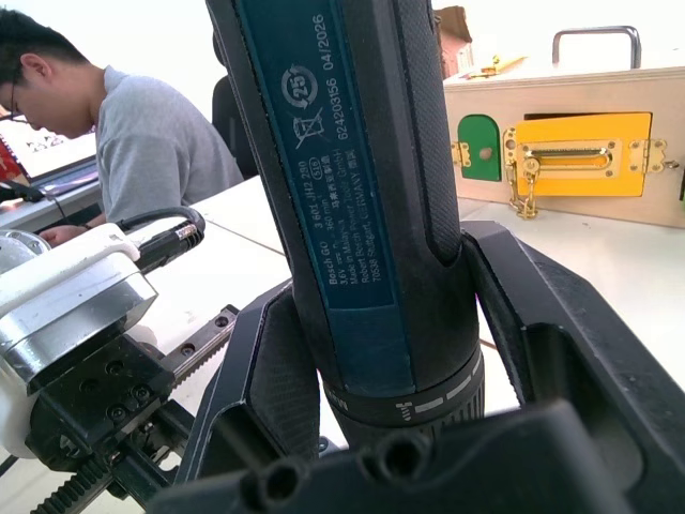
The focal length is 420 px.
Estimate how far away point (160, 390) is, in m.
0.139
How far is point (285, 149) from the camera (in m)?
0.067
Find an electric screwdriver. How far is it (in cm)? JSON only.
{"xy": [336, 80], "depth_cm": 6.2}
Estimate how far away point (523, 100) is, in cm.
36.8
